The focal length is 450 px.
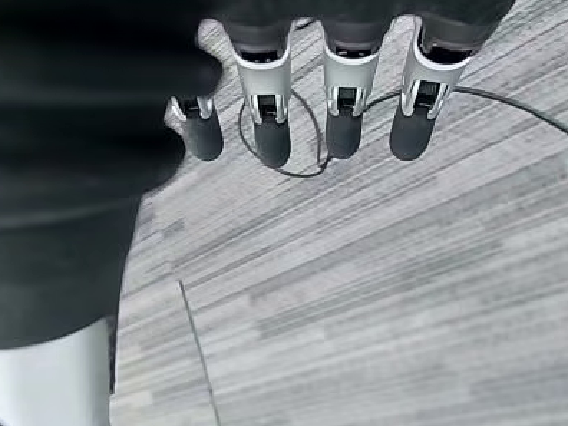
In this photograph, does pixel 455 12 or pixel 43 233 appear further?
pixel 455 12

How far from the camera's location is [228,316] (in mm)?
822

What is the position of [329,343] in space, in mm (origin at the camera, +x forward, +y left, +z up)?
(713, -71, -210)

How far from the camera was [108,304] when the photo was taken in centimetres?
6.4

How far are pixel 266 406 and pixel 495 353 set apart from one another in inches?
15.44

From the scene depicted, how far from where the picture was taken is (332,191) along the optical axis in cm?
71.3

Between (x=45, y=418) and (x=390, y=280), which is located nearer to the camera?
(x=45, y=418)

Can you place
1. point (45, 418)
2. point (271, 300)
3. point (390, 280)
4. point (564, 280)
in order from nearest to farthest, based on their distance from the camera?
point (45, 418), point (564, 280), point (390, 280), point (271, 300)

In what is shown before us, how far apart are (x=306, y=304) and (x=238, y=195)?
230mm

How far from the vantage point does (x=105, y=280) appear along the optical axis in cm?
6.1

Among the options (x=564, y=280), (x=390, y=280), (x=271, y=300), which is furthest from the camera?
(x=271, y=300)

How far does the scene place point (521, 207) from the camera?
579 millimetres

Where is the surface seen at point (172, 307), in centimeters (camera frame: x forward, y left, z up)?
(90.2, 23.0, -19.5)

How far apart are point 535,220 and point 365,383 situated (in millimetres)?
328

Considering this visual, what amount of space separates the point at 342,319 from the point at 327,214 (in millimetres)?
166

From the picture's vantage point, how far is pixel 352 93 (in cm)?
16.9

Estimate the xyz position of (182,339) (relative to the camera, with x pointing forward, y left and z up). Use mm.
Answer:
(886, 206, -256)

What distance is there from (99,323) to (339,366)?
68.9 cm

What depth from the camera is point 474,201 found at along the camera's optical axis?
1.988 ft

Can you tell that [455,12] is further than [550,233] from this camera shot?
No

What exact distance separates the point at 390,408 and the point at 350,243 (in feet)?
0.829

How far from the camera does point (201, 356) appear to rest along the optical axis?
2.816ft

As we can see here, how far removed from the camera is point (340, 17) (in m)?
0.080
